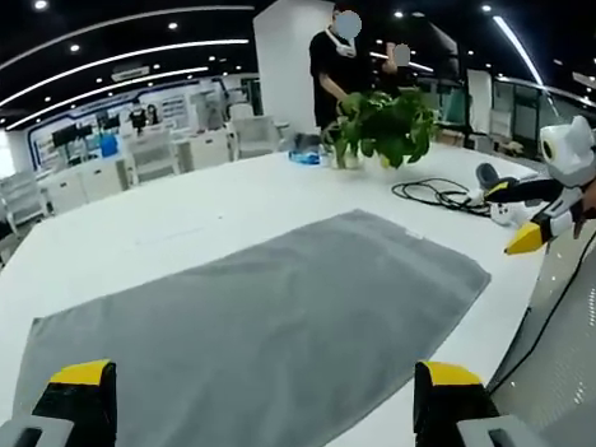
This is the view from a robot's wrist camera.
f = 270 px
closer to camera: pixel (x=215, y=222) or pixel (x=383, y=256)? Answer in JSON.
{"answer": "pixel (x=383, y=256)"}
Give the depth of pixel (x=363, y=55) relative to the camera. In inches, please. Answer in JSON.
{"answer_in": 65.0}
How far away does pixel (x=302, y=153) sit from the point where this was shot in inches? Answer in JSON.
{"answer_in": 42.4}
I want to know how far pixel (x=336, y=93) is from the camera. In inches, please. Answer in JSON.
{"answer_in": 62.6}
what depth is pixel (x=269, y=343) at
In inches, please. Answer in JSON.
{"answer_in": 11.4}
